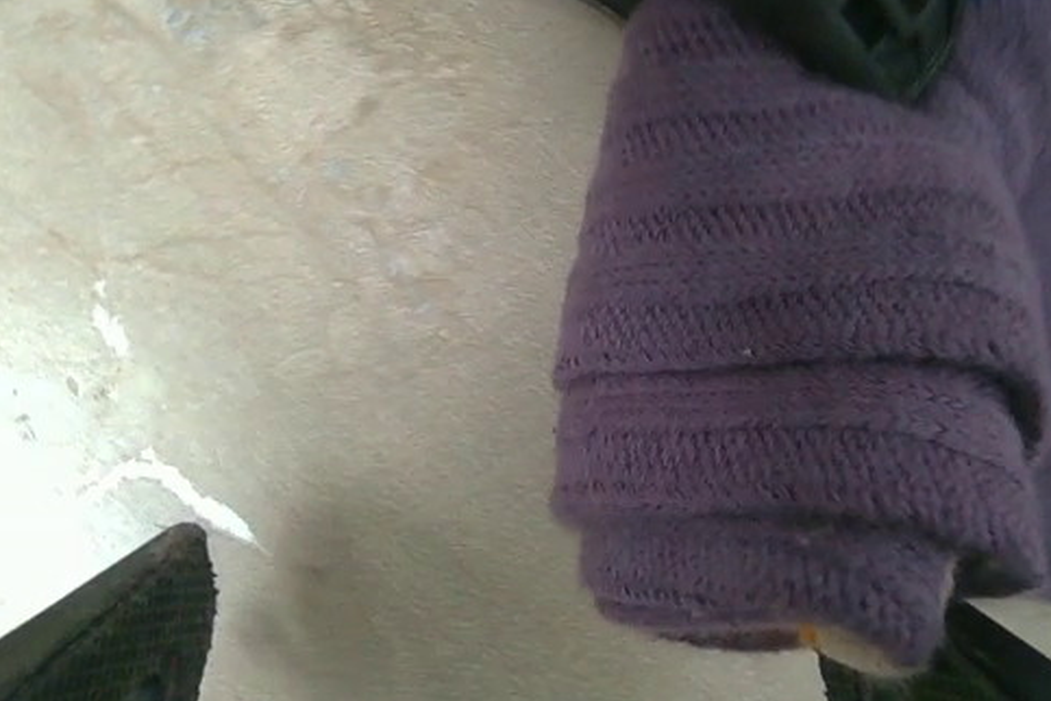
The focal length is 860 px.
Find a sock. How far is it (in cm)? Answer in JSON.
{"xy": [806, 369], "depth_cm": 7.6}
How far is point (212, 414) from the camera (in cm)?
11.8
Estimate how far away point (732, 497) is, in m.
0.07
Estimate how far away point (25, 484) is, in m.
0.11
